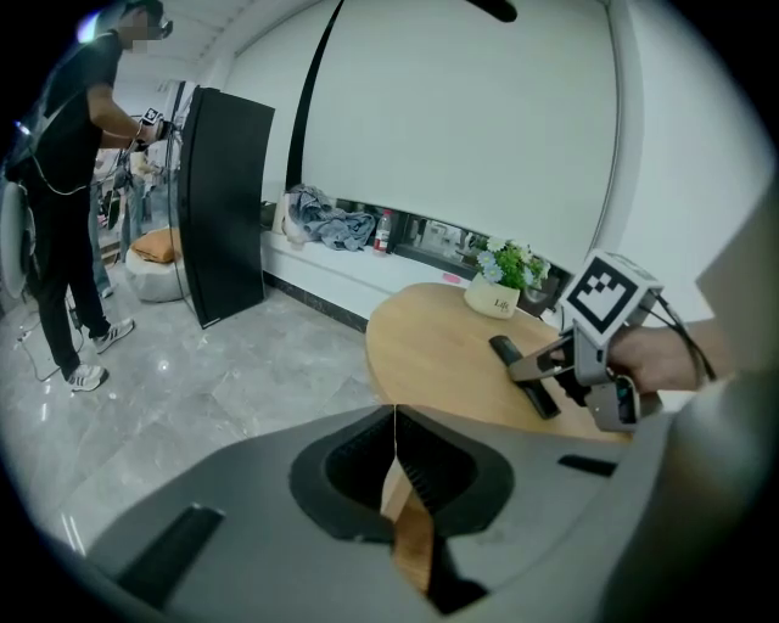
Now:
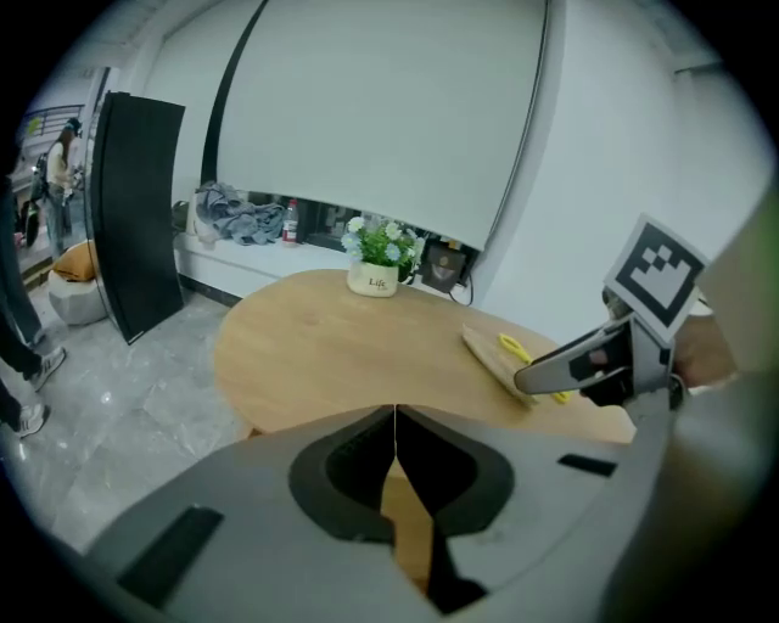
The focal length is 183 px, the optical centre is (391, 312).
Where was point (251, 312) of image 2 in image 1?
[391, 323]
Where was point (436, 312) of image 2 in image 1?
[549, 339]
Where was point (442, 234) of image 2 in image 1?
[538, 255]
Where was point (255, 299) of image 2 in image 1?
[388, 309]
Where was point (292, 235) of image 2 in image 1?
[384, 244]
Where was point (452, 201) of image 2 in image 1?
[550, 222]
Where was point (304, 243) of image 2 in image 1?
[392, 254]
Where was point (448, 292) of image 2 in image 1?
[538, 316]
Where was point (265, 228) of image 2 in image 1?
[355, 235]
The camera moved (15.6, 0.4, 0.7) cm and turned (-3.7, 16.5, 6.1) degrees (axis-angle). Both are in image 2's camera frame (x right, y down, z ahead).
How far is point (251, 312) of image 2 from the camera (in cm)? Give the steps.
Match in image 1: (391, 323)
Lens distortion: too large to triangulate
Estimated depth ≈ 26.6 cm
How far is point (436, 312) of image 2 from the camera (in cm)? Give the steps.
Match in image 1: (549, 339)
Lens distortion: too large to triangulate
Estimated depth ≈ 46.4 cm
